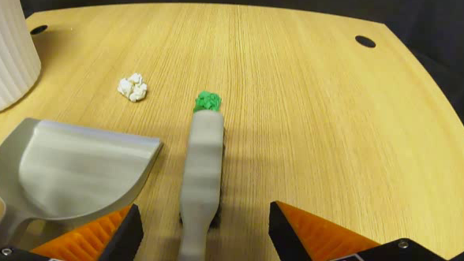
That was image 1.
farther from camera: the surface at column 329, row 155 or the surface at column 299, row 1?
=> The surface at column 299, row 1.
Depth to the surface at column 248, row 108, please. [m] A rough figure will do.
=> 0.30 meters.
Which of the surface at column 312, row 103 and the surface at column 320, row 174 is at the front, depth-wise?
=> The surface at column 320, row 174.
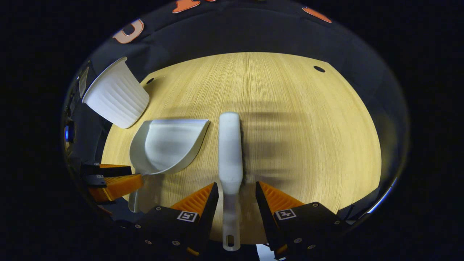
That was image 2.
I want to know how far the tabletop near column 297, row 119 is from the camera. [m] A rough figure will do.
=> 0.21 meters.
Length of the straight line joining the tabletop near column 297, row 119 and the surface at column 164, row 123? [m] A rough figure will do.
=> 0.30 meters.
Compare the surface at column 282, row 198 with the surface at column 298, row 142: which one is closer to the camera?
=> The surface at column 282, row 198.
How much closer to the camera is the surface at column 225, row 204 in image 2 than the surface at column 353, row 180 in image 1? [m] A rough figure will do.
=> 0.11 meters.
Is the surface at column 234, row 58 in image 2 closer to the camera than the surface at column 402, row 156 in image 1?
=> Nope.
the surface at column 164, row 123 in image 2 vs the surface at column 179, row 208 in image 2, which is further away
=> The surface at column 164, row 123 in image 2.
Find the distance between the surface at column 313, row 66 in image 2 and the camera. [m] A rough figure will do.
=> 0.29 meters.
